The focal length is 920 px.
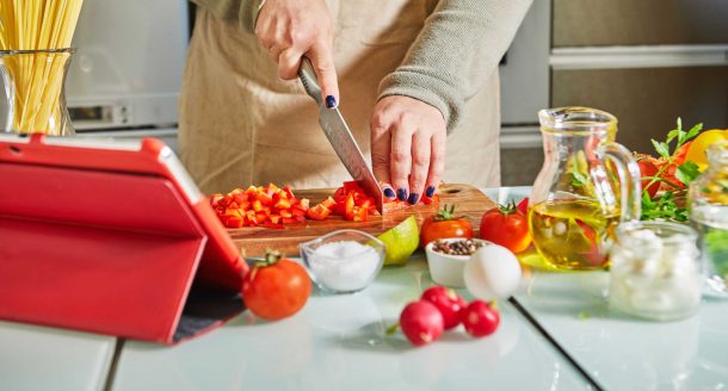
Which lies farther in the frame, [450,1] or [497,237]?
[450,1]

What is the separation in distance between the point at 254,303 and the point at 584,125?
479 mm

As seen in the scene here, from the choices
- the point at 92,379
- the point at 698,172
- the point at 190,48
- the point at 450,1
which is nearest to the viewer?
the point at 92,379

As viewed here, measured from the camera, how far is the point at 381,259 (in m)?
1.15

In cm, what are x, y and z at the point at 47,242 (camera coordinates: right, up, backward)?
(-37, -5, -106)

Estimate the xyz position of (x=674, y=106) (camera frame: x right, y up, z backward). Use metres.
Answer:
(0.97, 0.28, -2.88)

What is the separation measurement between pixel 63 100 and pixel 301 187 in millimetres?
656

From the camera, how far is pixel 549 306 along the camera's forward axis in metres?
1.10

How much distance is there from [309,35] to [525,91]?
1.30m

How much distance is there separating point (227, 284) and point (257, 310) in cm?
8

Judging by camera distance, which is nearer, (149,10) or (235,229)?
(235,229)

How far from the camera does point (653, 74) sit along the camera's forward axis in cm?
283

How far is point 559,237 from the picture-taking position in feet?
3.95

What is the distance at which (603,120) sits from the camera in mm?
1232

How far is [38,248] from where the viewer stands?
1.06 metres

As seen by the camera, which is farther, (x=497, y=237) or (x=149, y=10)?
(x=149, y=10)

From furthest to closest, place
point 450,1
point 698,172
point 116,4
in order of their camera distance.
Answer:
point 116,4
point 450,1
point 698,172

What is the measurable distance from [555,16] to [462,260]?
70.1 inches

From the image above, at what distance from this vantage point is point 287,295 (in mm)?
1038

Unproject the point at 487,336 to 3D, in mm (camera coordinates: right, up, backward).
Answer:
(136, -155, -1009)

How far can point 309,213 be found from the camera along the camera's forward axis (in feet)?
4.97

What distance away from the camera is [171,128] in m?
2.71

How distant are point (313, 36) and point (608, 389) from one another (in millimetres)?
918
